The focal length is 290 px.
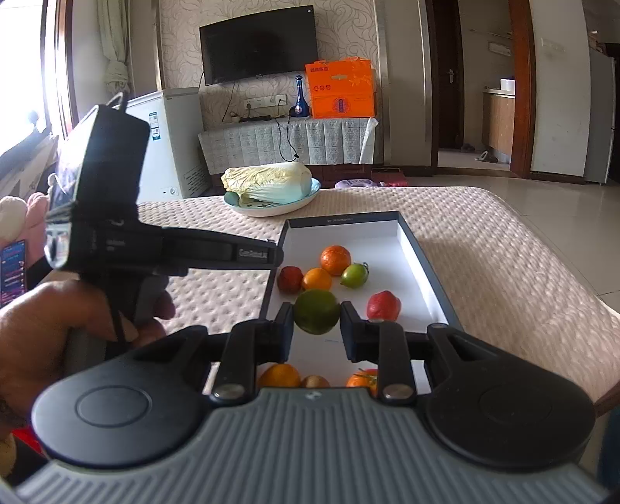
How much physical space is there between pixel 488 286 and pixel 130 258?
0.361m

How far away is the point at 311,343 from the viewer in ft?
0.869

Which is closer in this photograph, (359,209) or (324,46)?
(359,209)

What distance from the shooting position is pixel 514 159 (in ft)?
7.143

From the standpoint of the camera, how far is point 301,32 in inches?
67.26

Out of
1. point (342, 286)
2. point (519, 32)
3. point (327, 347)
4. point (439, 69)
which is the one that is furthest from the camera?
point (439, 69)

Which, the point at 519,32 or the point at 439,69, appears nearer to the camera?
the point at 519,32

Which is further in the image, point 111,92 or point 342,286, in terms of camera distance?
point 111,92

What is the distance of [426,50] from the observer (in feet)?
5.583

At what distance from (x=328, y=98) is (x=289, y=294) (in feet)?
5.340

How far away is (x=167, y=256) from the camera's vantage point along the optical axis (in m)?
0.128

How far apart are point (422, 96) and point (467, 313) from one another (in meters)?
2.088

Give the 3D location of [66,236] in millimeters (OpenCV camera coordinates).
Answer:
(-101, -1, 85)

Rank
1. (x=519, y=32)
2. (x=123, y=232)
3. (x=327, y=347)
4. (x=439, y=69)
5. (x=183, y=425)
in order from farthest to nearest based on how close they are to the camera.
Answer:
1. (x=439, y=69)
2. (x=519, y=32)
3. (x=327, y=347)
4. (x=123, y=232)
5. (x=183, y=425)

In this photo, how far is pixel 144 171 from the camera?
5.759 ft

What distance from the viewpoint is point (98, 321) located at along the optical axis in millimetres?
105

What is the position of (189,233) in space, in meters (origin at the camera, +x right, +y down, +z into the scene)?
(-0.061, -0.002, 0.132)

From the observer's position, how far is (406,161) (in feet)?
7.071

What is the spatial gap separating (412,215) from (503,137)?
2.941 metres

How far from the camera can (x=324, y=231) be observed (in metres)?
0.429

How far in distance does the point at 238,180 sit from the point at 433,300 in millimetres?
457

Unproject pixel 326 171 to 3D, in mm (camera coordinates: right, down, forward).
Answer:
(78, -439, 1880)

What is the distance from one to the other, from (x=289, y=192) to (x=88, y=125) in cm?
45.5
